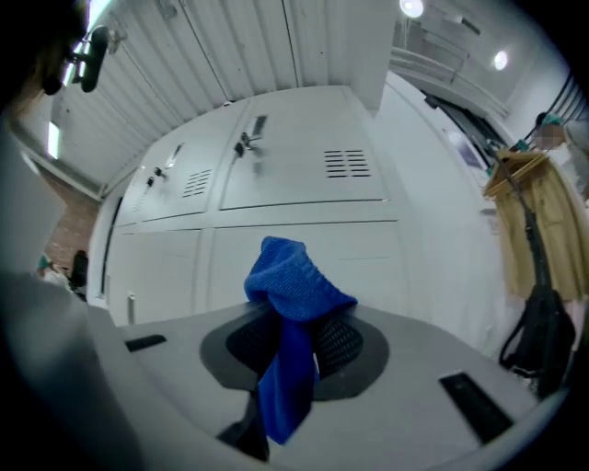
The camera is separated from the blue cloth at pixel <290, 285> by 76 millimeters.
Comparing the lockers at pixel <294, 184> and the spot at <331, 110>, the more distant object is the spot at <331, 110>.
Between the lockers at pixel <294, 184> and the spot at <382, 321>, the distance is 194 millimeters.
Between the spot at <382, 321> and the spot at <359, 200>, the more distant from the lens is the spot at <359, 200>.
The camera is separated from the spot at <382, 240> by 158 millimeters.
